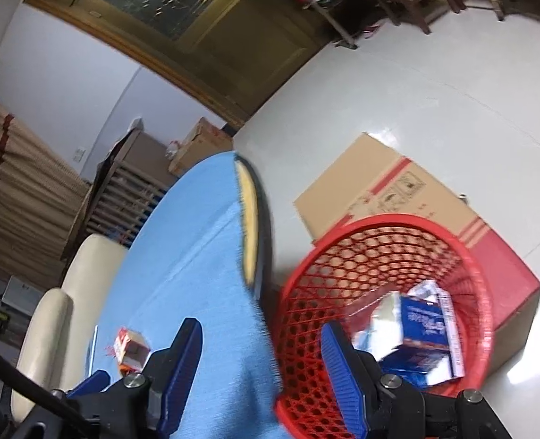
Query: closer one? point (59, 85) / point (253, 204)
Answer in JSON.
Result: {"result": "point (253, 204)"}
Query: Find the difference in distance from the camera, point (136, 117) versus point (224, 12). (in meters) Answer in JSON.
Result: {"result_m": 0.46}
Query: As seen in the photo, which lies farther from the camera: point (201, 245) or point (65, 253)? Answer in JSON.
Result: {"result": "point (65, 253)"}
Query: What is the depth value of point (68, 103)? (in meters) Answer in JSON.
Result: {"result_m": 2.27}
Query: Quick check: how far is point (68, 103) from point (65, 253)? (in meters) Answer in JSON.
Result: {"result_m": 1.58}
